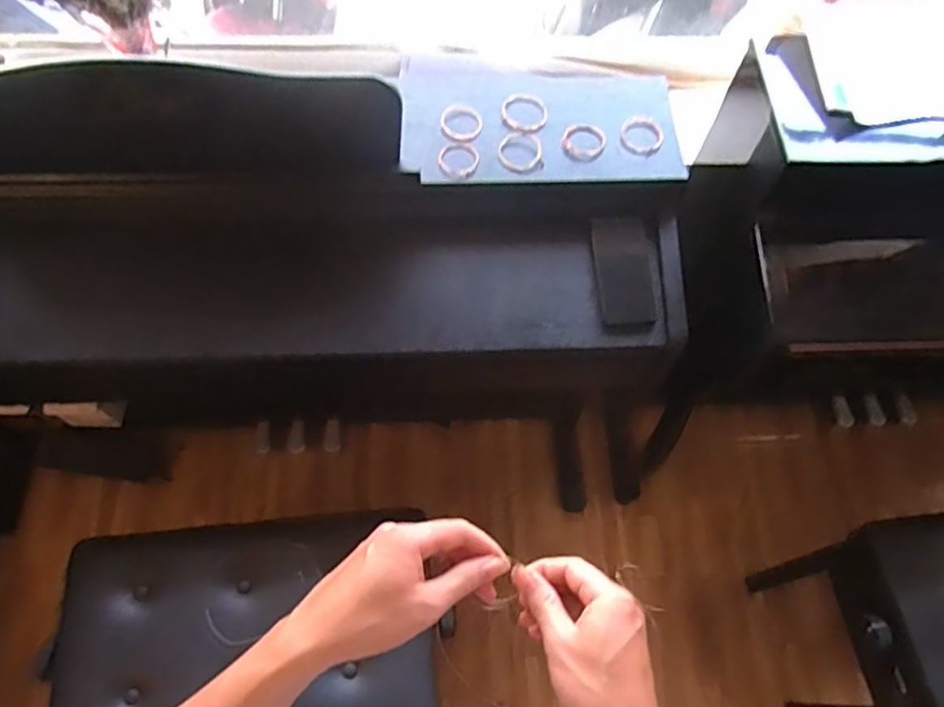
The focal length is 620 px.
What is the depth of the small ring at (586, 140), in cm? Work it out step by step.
Edges: (561, 142), (606, 142)
Real span across the line of sight: about 6.3 cm
Apparent span = 606 - 561 = 45 px
Distance = focal length * real span / apparent span = 620 * 6.3 / 45 = 86.8 cm
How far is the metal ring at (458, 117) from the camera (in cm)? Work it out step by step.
Edges: (439, 123), (483, 123)
Real span across the line of sight: about 6.2 cm
Apparent span = 483 - 439 = 44 px
Distance = focal length * real span / apparent span = 620 * 6.2 / 44 = 87.4 cm
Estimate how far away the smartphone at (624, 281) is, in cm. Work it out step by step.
Edges: (619, 217), (634, 331)
Real span across the line of sight: about 16.0 cm
Apparent span = sqrt((634 - 619)^2 + (331 - 217)^2) = 115 px
Distance = focal length * real span / apparent span = 620 * 16.0 / 115 = 86.3 cm
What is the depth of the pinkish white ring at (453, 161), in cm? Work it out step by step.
Edges: (436, 161), (479, 161)
Real span across the line of sight: about 5.9 cm
Apparent span = 479 - 436 = 43 px
Distance = focal length * real span / apparent span = 620 * 5.9 / 43 = 85.1 cm
